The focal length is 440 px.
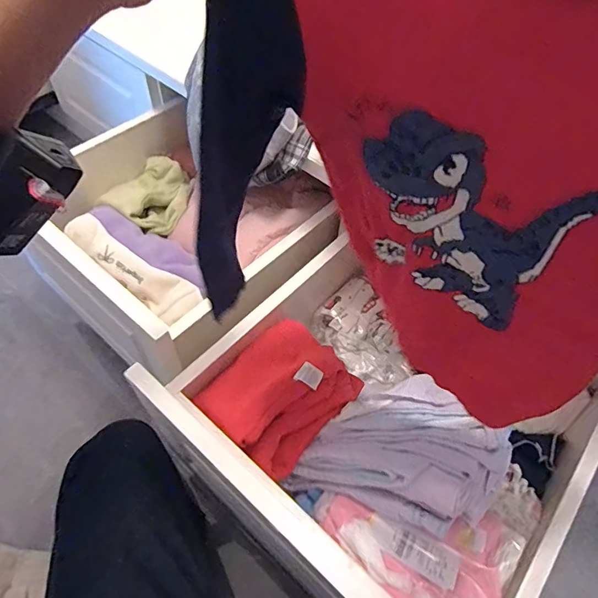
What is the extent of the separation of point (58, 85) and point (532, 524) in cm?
140.0

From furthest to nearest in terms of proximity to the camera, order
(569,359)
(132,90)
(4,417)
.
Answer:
(132,90) > (4,417) > (569,359)

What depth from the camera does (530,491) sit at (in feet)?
1.767

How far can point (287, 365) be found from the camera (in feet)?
1.952

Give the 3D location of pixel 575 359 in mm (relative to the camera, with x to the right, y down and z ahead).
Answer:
(227, 49, 361)

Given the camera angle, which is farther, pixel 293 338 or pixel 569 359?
pixel 293 338

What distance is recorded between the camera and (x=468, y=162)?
291 mm

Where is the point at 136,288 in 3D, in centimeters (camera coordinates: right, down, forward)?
(-24.8, -1.6, 67.1)

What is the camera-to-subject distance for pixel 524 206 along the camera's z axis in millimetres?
294

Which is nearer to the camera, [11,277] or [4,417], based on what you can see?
[4,417]

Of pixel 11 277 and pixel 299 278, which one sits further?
pixel 11 277

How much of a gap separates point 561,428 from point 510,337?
347mm

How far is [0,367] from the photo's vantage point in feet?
2.967

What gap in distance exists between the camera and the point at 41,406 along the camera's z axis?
852mm

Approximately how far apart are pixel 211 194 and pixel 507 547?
1.612ft

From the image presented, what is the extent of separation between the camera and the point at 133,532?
578mm

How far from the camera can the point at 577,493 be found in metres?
0.500

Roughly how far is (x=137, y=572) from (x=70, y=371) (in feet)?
1.605

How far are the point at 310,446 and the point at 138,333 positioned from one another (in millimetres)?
286

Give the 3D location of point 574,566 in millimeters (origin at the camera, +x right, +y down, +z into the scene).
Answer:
(481, 467, 768)

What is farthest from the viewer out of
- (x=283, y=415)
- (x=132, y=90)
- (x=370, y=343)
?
(x=132, y=90)

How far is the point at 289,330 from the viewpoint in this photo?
648 millimetres

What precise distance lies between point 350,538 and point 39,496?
58.4 centimetres
